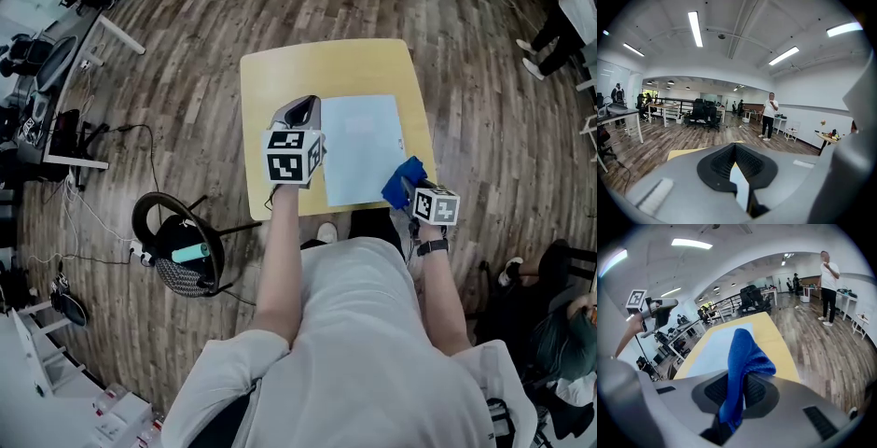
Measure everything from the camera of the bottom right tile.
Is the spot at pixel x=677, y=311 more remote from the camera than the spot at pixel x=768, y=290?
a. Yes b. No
a
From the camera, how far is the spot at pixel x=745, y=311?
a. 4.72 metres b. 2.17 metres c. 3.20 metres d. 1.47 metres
c
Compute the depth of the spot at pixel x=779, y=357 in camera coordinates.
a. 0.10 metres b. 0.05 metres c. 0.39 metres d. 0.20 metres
d
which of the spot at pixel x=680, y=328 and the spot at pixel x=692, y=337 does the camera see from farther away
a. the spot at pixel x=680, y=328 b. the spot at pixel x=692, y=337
b
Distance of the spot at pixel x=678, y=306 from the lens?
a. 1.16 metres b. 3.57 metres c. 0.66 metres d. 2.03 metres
b
